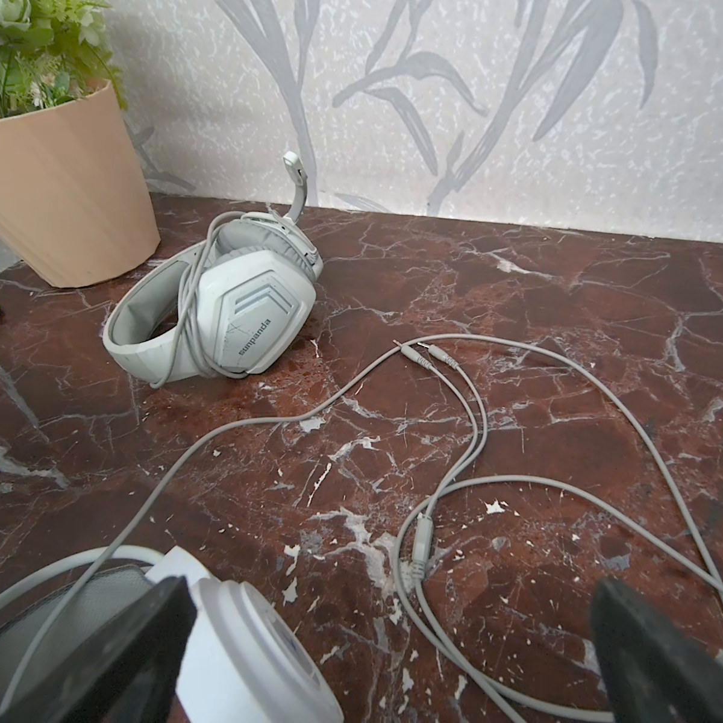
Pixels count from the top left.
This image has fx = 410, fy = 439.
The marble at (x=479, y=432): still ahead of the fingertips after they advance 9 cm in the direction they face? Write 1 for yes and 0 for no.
1

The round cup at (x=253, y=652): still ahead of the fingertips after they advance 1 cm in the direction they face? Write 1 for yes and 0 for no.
1

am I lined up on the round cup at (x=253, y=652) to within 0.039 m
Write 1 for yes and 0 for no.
0

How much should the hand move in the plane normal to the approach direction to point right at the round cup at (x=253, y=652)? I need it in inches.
1.9 in left / 2.8 in down

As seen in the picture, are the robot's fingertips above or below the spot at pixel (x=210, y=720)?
above

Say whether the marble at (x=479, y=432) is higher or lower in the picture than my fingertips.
higher

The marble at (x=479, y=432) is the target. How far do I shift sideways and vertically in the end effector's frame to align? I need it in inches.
3.1 in right / 4.0 in down

